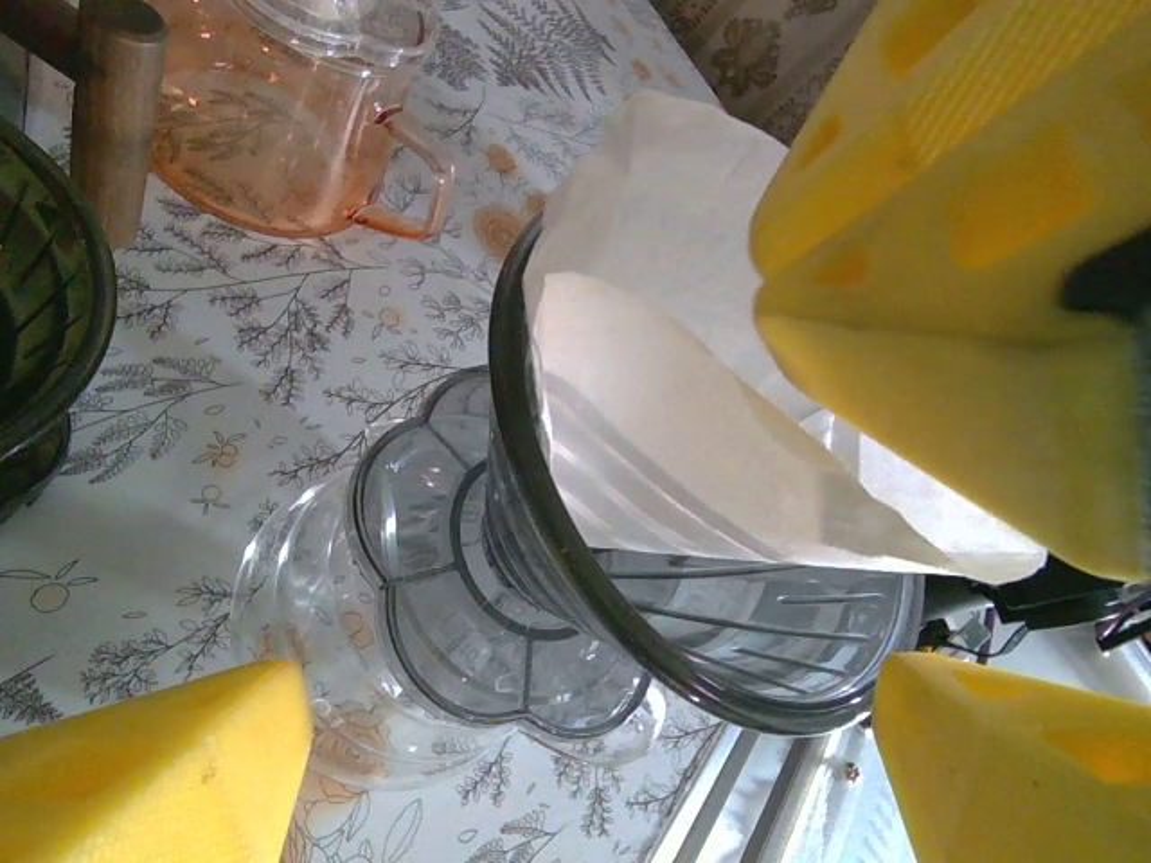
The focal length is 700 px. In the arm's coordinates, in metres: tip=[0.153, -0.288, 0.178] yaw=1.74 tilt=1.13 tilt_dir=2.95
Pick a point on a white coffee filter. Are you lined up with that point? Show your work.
White coffee filter: pixel (684, 414)
Going straight down, the gripper lands at: (595, 688)
Error right in the image ~ -0.001 m
Error up in the image ~ 0.033 m
Image right, in the arm's axes = (cos(yaw), sin(yaw)) = (cos(1.74), sin(1.74)) = (-0.168, 0.986)
Image up, in the arm's axes = (-sin(yaw), cos(yaw)) = (-0.986, -0.168)
Move = error right * image right + error up * image up = -0.001 * (-0.168, 0.986) + 0.033 * (-0.986, -0.168) = (-0.032, -0.007) m
Target = tip + move = (0.153, -0.288) + (-0.032, -0.007) = (0.121, -0.295) m
Length of the move = sqrt((-0.032)**2 + (-0.007)**2) = 0.033 m
Lined up (within 0.02 m)? 0.033 >= 0.02, so no
